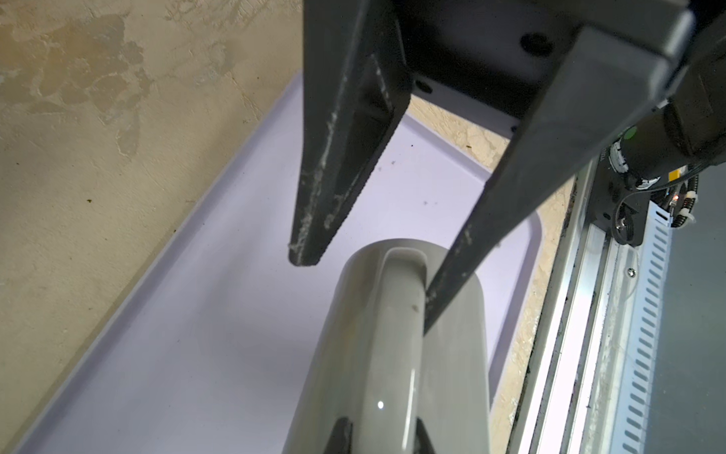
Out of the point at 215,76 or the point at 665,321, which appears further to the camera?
the point at 665,321

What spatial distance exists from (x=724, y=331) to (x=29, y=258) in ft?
2.083

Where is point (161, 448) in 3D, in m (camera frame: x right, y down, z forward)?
(-0.125, 0.130, 0.213)

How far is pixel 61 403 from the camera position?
20.9 cm

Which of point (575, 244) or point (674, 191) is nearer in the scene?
point (575, 244)

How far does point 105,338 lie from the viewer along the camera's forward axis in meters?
0.222

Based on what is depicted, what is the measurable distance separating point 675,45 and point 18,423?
328 mm

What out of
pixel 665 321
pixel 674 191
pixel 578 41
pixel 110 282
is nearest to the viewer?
pixel 578 41

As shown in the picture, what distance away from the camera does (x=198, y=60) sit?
0.298m

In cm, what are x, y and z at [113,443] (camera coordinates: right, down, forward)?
(-15.0, 12.3, 20.9)

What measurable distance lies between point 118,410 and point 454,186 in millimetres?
294

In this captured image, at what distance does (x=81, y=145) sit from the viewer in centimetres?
25.8

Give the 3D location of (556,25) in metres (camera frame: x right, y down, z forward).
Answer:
(0.041, -0.040, 0.070)

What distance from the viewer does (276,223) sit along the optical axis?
269mm

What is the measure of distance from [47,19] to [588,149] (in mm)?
376

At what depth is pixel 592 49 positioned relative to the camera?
0.216 feet

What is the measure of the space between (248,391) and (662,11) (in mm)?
260

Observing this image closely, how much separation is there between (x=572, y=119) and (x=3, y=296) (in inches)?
12.31

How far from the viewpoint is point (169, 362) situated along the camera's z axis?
0.227 m

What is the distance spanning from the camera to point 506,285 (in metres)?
0.296

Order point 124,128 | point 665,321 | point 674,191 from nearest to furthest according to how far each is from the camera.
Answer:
1. point 124,128
2. point 665,321
3. point 674,191

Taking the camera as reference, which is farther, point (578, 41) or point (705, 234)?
point (705, 234)

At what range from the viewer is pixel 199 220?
25.6 cm
